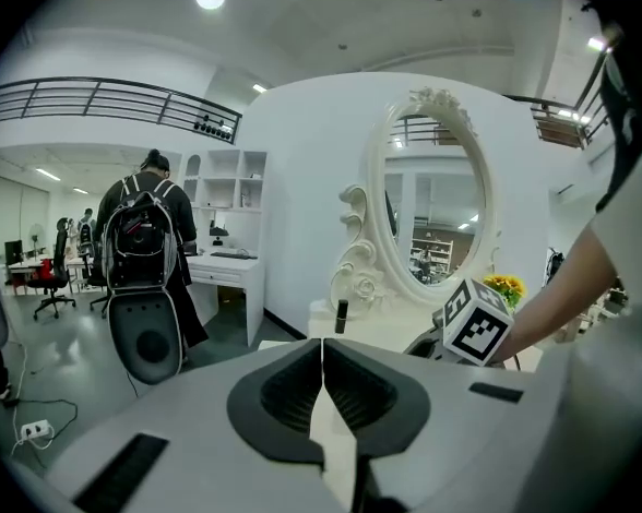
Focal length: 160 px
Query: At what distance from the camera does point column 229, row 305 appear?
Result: Roughly 2.08m
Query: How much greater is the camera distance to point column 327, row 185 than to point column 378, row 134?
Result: Roughly 1.01m
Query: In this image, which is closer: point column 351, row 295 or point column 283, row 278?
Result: Point column 351, row 295
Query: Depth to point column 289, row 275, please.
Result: Roughly 1.61m
